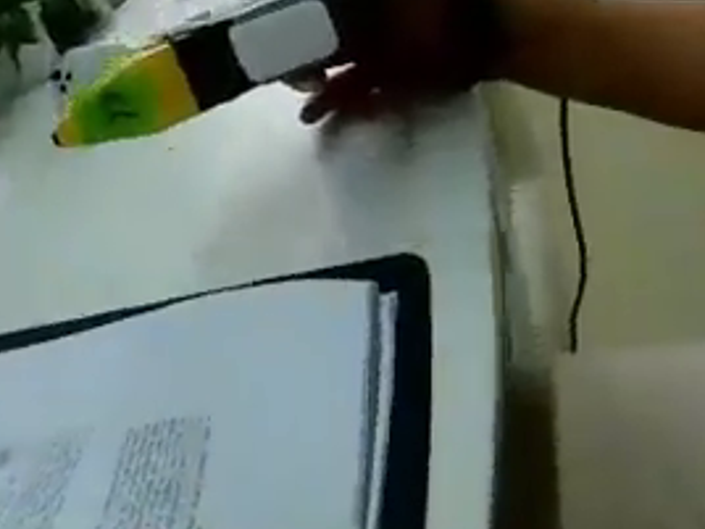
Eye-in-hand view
How far away does the spot at (353,248) sit from the point where this was shot (millimetres)? Answer in JSON.
Answer: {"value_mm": 206}
Who's closer to the camera, the spot at (356,511) or the spot at (230,32)? Answer in JSON.
Answer: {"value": "spot at (356,511)"}
Give the depth of the spot at (27,288) relative to the camera. Use millimetres. Answer in JSON.
Answer: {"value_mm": 274}
Would you say the spot at (46,380) or the spot at (195,480) is farther from the camera? Answer in JSON.
Answer: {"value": "spot at (46,380)"}
